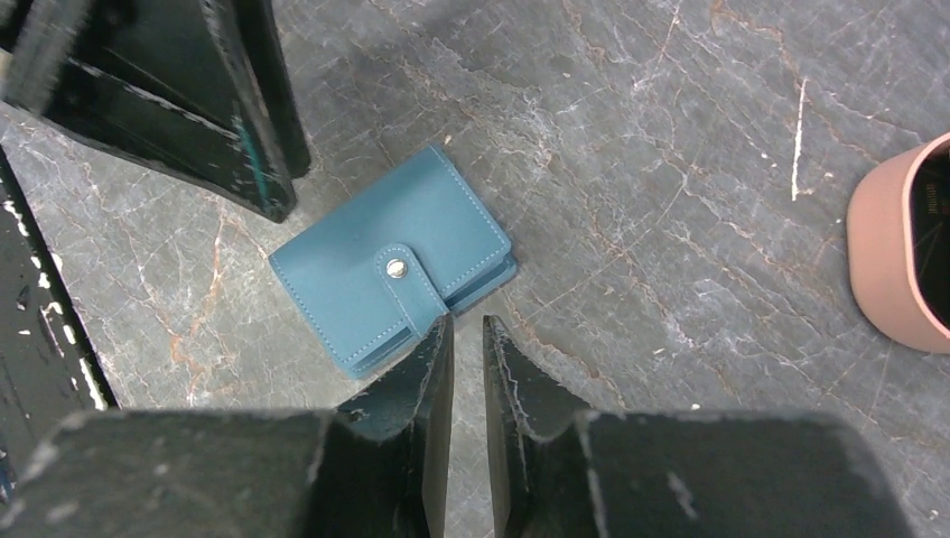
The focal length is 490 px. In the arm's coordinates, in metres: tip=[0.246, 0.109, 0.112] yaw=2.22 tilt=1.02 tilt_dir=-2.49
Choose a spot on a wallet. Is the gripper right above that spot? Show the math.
Wallet: at (403, 257)
Going straight down, the gripper lands at: (473, 329)
Error right in the image ≈ -0.033 m
Error up in the image ≈ 0.035 m
Image right, in the arm's axes = (cos(yaw), sin(yaw)) = (cos(2.22), sin(2.22)) = (-0.605, 0.797)
Image up, in the arm's axes = (-sin(yaw), cos(yaw)) = (-0.797, -0.605)
Move = error right × image right + error up × image up = -0.033 × (-0.605, 0.797) + 0.035 × (-0.797, -0.605) = (-0.008, -0.047) m
Target = tip + move = (0.246, 0.109) + (-0.008, -0.047) = (0.238, 0.062) m
Distance to move = √((-0.008)² + (-0.047)²) = 0.048 m
Lined up (within 0.02 m)? 0.048 ≥ 0.02, so no
